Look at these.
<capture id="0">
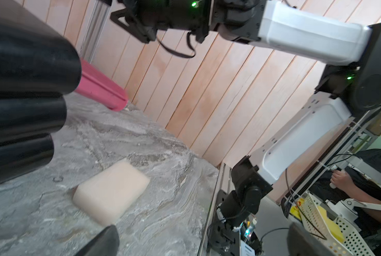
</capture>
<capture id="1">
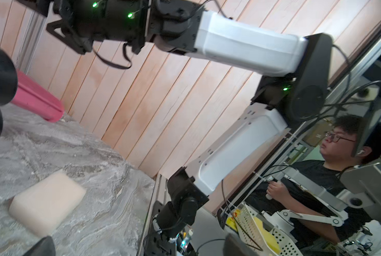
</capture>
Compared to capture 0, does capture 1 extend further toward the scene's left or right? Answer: right
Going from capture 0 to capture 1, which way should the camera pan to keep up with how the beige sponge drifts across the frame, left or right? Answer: left
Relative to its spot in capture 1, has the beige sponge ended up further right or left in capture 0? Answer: right
